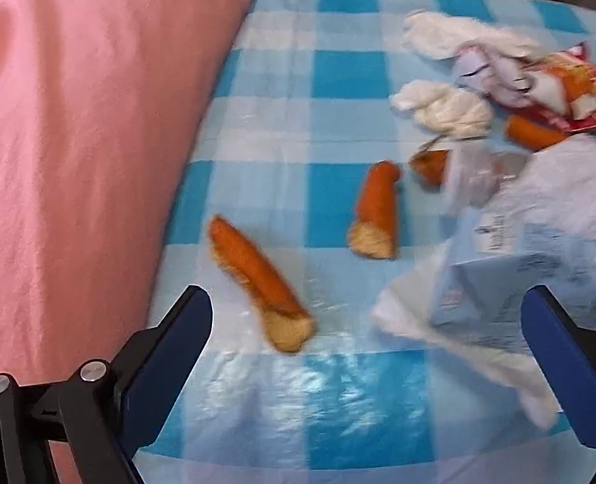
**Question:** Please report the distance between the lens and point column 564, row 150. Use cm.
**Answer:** 12.8 cm

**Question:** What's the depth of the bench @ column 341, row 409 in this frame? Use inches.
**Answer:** 6.3 in

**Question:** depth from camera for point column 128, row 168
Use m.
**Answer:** 0.196 m

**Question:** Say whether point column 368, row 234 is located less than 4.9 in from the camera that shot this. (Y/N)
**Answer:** N

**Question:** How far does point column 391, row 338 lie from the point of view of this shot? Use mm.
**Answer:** 174 mm

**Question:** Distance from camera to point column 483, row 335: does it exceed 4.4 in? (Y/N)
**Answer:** Y

